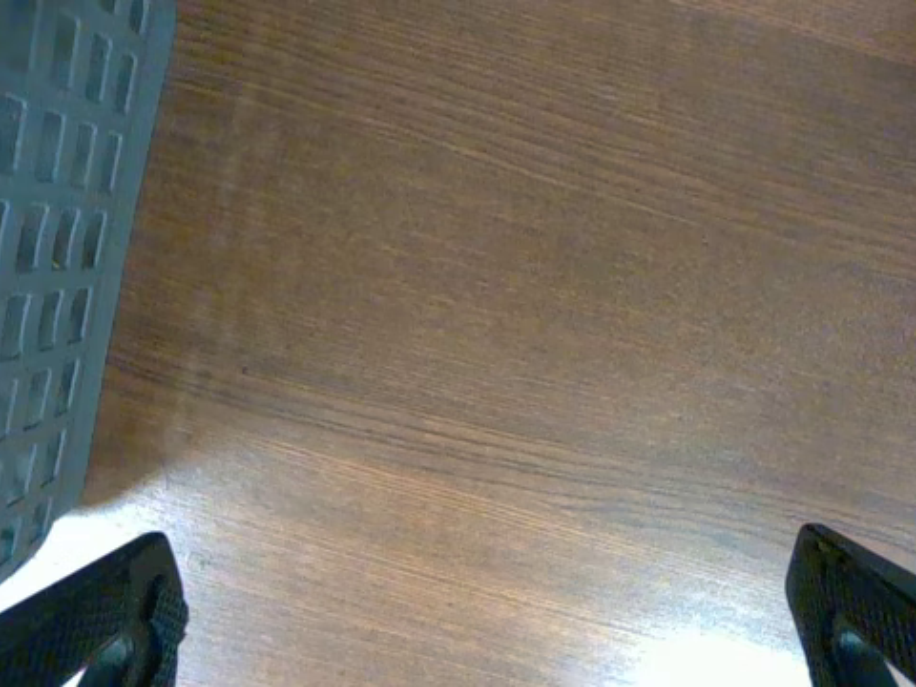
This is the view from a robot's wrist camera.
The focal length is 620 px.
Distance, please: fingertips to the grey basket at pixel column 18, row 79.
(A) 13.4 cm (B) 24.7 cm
B
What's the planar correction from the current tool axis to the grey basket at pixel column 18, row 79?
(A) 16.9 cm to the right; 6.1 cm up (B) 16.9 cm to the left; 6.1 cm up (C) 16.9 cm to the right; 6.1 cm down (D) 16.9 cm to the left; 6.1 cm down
B
